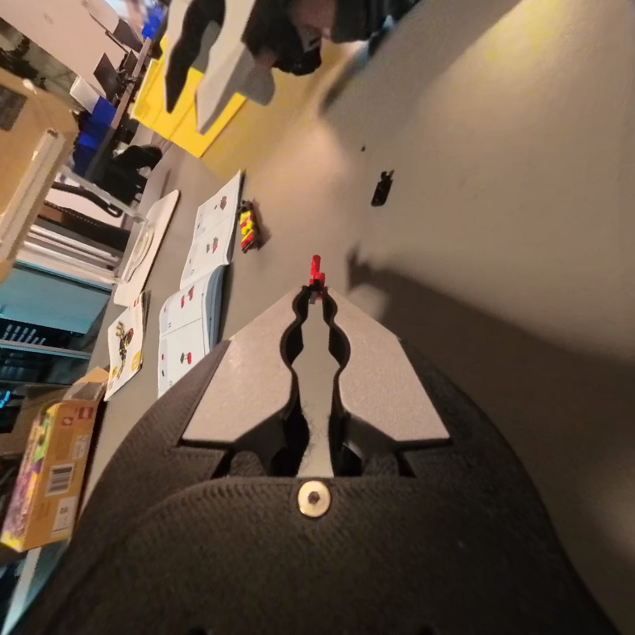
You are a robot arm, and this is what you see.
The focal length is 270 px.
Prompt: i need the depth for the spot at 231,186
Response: Around 33.6 cm.

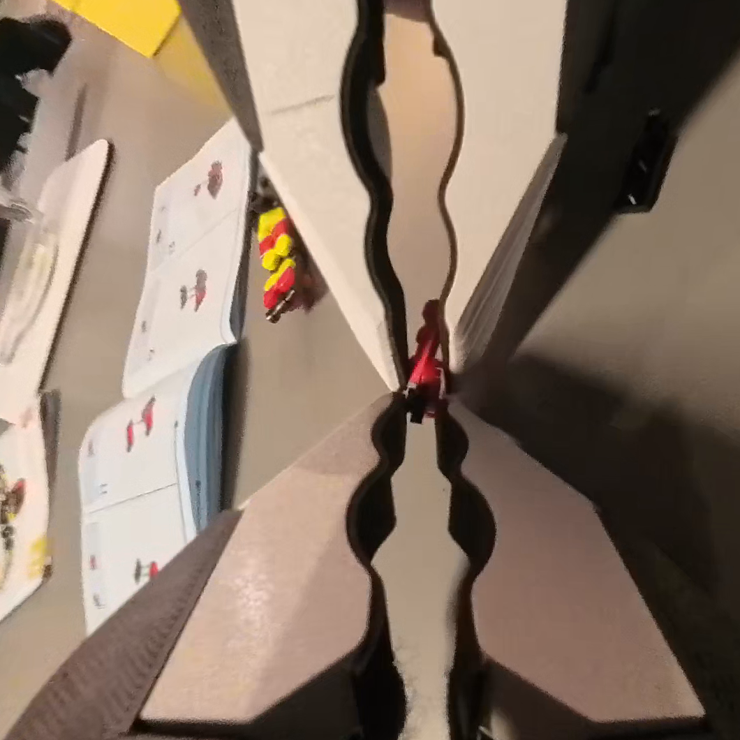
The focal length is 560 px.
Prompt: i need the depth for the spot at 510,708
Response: Around 6.2 cm.

